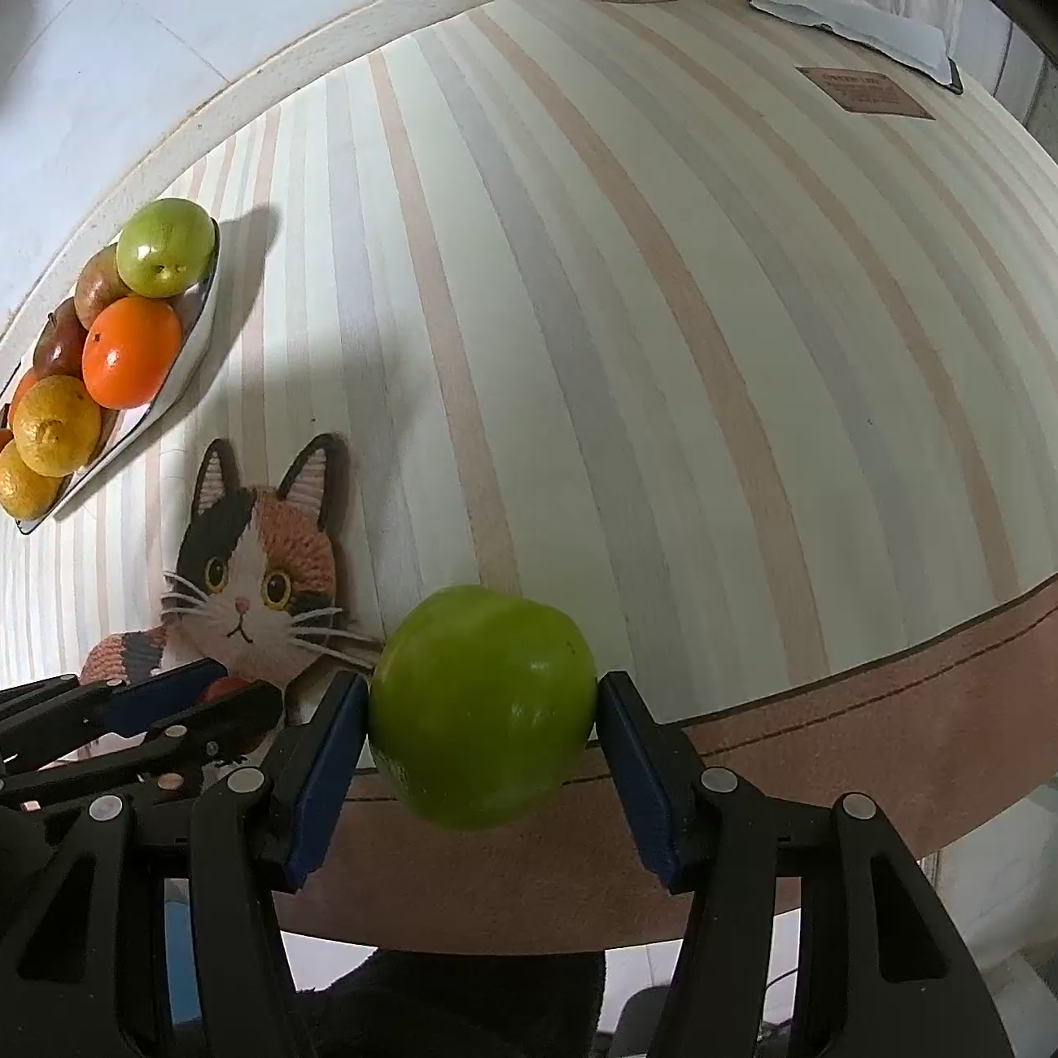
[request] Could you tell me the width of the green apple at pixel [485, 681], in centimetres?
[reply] 5 centimetres.
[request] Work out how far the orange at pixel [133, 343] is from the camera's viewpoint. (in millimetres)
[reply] 185 millimetres.
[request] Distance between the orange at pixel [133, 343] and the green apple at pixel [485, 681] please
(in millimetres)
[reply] 228 millimetres.
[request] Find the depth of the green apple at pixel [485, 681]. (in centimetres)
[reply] 10 centimetres.
